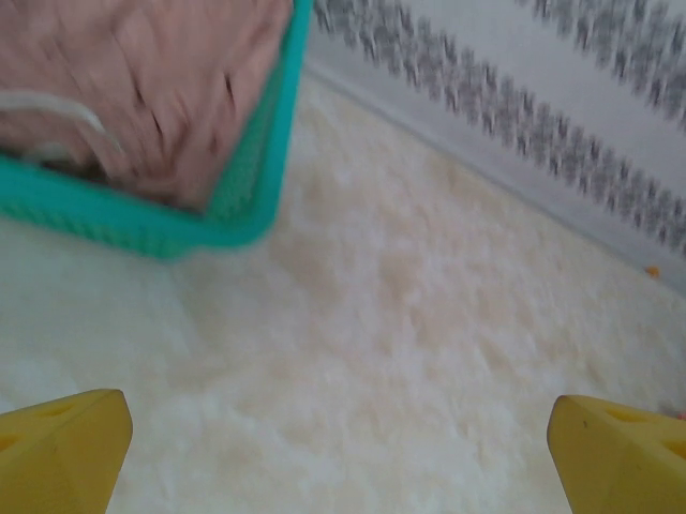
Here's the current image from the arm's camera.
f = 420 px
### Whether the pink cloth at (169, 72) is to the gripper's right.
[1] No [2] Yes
1

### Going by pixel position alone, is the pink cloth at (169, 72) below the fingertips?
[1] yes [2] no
2

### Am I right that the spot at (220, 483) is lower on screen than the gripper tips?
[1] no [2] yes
2

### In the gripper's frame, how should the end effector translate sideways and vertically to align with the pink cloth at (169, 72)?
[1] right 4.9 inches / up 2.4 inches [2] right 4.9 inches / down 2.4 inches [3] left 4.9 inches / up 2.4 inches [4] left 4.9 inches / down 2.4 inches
3

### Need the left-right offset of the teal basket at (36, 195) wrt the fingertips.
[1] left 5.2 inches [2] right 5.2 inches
1

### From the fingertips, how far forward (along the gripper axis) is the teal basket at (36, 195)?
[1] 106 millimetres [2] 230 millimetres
1

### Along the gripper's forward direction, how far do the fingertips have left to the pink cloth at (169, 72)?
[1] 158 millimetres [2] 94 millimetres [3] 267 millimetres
3

